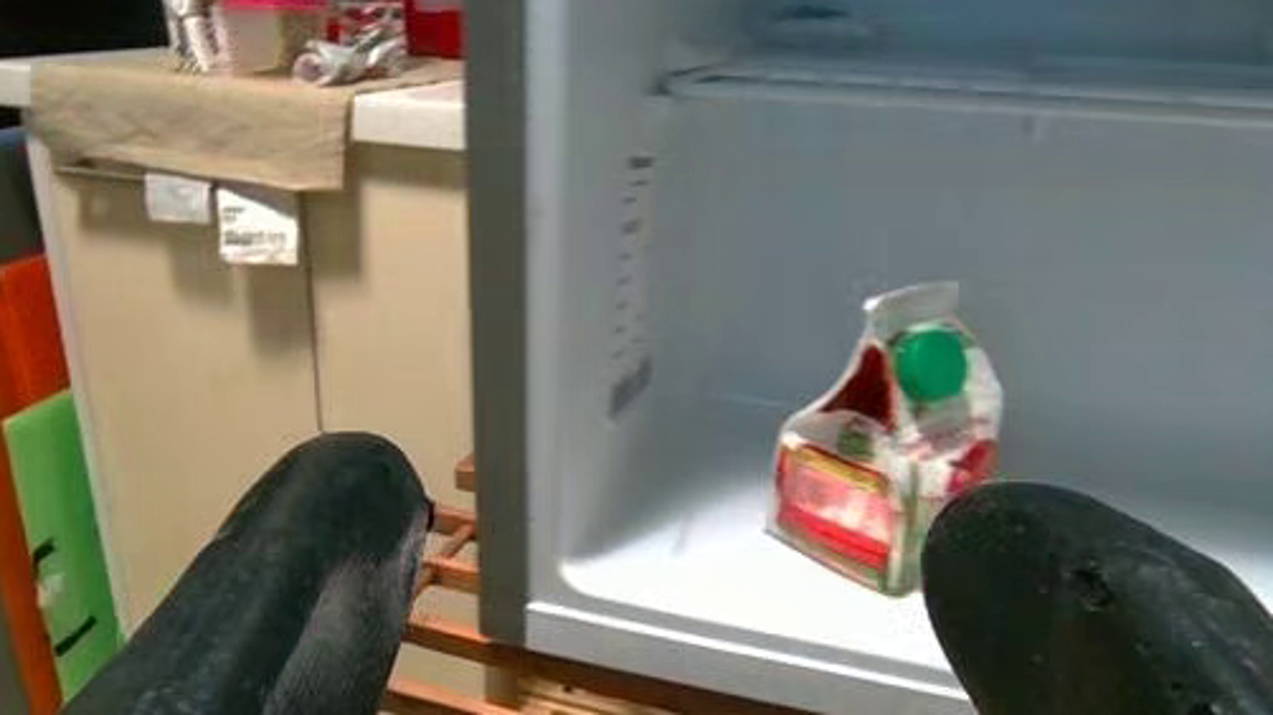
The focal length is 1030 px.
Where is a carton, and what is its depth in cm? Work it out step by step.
Location: (888, 472)
Edge pixels: (816, 559), (966, 327)
Span in the image = √((966 − 816)² + (559 − 327)²) = 276 px
True span ≈ 11.2 cm
Depth = focal length × true span ÷ span in the image = 1030 × 11.2 ÷ 276 = 41.8 cm
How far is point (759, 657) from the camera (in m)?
0.393
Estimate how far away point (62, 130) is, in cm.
91.6
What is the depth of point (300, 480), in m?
0.087
